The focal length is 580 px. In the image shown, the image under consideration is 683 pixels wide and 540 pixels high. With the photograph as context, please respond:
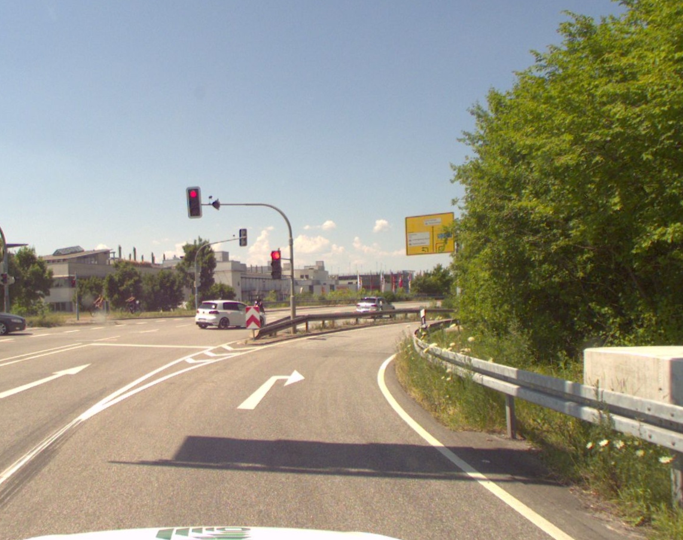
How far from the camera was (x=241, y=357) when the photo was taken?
49.8 ft

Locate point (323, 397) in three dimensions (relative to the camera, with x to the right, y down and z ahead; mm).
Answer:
(-364, 2040, 9484)

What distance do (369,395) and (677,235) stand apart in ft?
15.7

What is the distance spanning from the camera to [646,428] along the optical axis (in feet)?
15.9

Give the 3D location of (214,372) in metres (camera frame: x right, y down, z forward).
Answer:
(-2.72, 2.14, 11.86)

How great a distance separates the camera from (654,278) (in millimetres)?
11947

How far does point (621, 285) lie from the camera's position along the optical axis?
13858 millimetres

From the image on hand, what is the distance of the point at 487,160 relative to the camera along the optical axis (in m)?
14.4

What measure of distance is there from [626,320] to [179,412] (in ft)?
30.0

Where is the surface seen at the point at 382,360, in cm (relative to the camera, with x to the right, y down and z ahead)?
(88, 234, 1570)

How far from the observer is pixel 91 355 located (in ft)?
46.6

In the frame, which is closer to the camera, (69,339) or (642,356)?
(642,356)

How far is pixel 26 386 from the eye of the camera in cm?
895

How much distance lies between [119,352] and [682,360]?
1259 cm

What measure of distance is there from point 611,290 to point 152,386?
9517 mm

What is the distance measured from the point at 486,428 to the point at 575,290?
20.5 feet

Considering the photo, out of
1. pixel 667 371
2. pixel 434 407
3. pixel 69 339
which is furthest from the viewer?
pixel 69 339

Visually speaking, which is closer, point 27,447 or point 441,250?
point 27,447

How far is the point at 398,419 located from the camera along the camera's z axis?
797 centimetres

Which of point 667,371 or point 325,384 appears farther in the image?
point 325,384

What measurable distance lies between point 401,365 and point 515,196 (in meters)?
3.95

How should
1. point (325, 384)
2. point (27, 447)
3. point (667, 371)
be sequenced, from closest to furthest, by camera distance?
point (27, 447) < point (667, 371) < point (325, 384)

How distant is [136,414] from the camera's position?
23.7 feet
